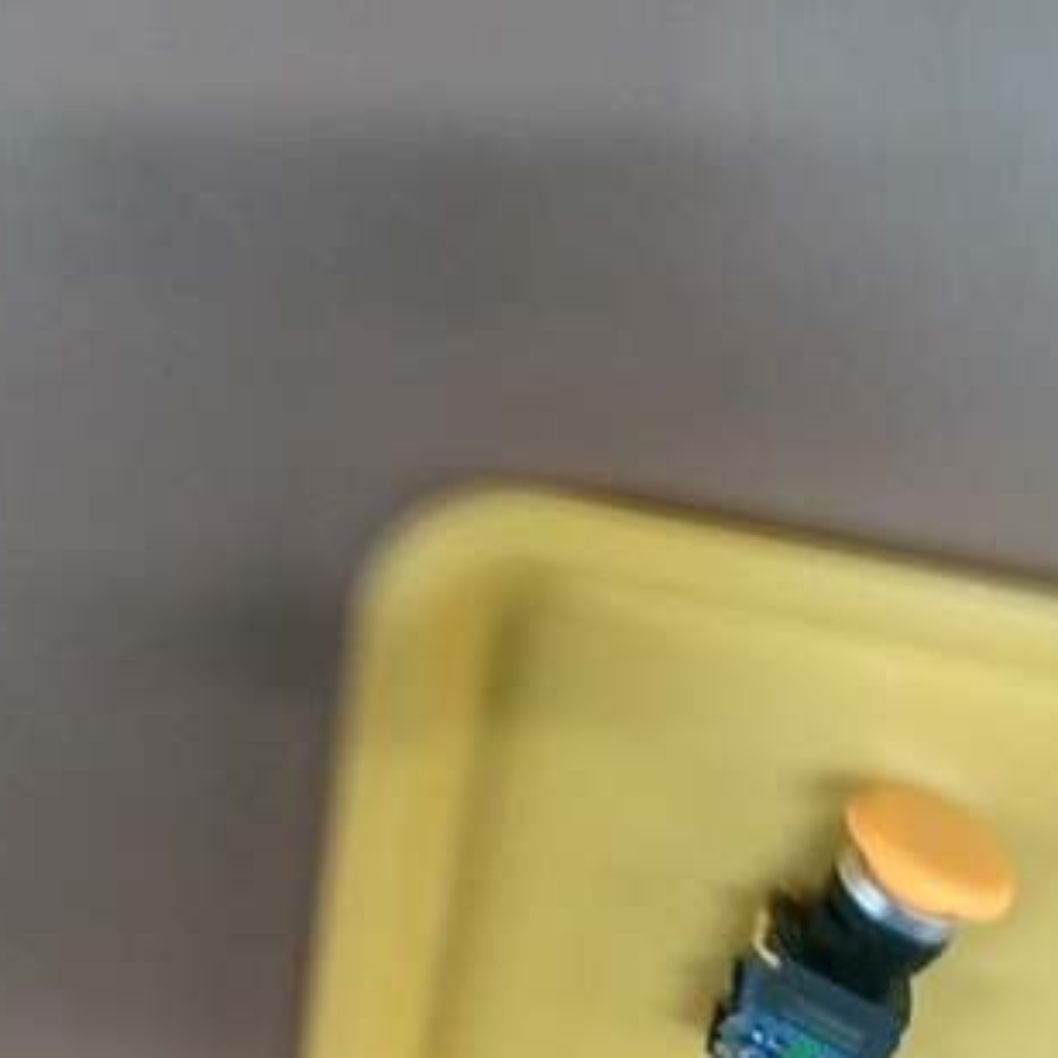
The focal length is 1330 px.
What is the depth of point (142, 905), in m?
0.375
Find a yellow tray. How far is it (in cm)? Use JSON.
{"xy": [616, 712], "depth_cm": 31.6}
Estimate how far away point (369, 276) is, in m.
0.295
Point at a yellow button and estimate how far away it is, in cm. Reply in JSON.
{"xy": [929, 857], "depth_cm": 29.0}
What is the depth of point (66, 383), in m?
0.325
